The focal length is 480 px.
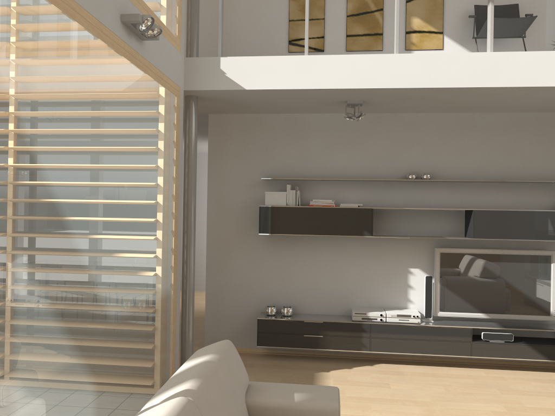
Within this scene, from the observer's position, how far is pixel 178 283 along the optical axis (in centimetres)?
435

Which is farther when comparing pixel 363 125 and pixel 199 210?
pixel 199 210

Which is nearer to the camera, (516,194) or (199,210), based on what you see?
(516,194)

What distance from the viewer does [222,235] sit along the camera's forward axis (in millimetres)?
5478

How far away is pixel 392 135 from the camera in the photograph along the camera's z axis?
5276 mm

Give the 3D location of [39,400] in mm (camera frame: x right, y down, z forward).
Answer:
(-1128, 912, 2281)

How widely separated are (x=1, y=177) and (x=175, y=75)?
2432 millimetres

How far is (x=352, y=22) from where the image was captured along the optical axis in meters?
5.32

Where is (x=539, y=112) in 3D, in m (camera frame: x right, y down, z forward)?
(2.78, -1.01, 5.11)

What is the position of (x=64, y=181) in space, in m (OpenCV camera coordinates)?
(-1.09, -0.14, 2.46)

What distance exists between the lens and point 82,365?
2.67 metres

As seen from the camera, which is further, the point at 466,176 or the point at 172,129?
the point at 466,176

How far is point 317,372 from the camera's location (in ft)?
15.7

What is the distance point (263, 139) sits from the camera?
543 cm

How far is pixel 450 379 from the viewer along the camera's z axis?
465 cm

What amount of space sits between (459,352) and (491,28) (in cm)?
311

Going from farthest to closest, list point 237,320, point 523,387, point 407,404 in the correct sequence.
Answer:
point 237,320, point 523,387, point 407,404

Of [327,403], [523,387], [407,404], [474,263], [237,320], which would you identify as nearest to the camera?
[327,403]

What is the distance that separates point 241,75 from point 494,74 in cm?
219

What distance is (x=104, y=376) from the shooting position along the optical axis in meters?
2.94

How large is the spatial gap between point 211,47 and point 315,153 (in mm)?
1707

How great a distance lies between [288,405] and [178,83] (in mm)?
2881

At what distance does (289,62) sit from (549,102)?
2.56m
